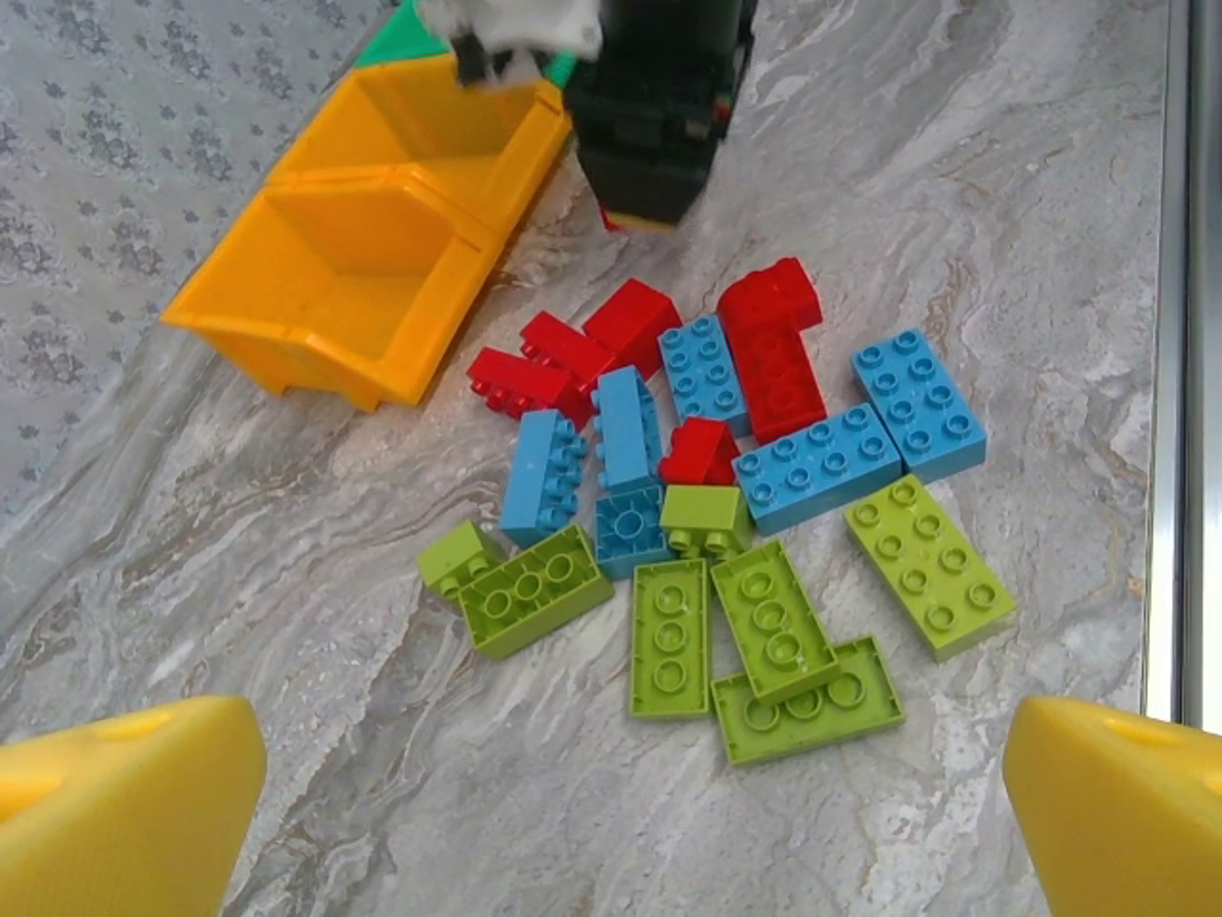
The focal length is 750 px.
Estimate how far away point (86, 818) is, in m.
0.07
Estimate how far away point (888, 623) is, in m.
0.29
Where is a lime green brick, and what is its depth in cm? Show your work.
Position in the image: (673, 644)
Endpoints: (671, 562), (671, 717)
Size in the image = 717 − 562 = 155 px
Real size ≈ 6.3 cm
Depth = focal length × real size ÷ size in the image = 750 × 6.3 ÷ 155 = 30.5 cm
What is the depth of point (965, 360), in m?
0.33
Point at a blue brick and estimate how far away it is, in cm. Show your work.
Position in the image: (833, 463)
Endpoints: (746, 499), (889, 439)
Size in the image = √((889 − 746)² + (499 − 439)²) = 155 px
Real size ≈ 6.2 cm
Depth = focal length × real size ÷ size in the image = 750 × 6.2 ÷ 155 = 30.0 cm
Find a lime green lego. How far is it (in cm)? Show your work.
Position in the image: (948, 591)
Endpoints: (883, 490), (982, 639)
Size in the image = √((982 − 883)² + (639 − 490)²) = 179 px
Real size ≈ 6.5 cm
Depth = focal length × real size ÷ size in the image = 750 × 6.5 ÷ 179 = 27.2 cm
